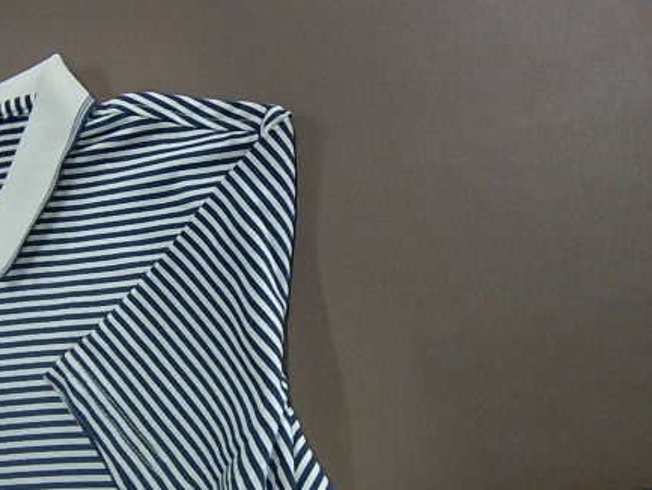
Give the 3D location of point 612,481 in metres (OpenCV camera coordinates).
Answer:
(0.112, 0.093, 0.278)

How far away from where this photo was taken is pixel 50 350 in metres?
0.368

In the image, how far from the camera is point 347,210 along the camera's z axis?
0.338m

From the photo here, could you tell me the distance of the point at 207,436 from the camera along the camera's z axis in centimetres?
33.0

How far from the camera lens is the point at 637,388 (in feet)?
0.929

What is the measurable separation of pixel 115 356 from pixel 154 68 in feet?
0.536

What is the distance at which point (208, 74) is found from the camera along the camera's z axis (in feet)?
1.252

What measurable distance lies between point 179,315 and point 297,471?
99mm

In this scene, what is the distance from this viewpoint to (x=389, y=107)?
0.343 m

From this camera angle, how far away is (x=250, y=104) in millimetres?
359

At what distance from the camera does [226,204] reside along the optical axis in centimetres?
35.1

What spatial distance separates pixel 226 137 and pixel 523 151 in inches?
5.78

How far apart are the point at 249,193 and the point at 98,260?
9.5 cm

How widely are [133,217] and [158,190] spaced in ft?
0.068

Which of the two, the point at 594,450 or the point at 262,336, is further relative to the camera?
the point at 262,336

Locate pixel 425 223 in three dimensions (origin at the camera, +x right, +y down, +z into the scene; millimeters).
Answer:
(46, -10, 325)

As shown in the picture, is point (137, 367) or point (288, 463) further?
point (137, 367)

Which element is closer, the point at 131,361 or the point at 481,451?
the point at 481,451

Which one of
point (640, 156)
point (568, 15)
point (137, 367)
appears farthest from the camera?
point (137, 367)

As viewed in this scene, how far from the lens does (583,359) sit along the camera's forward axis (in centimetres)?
29.1

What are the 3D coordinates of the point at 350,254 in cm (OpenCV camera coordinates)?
(1.1, 0.4, 33.3)

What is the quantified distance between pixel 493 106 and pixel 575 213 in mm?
62

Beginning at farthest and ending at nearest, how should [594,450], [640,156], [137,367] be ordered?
[137,367] > [640,156] > [594,450]
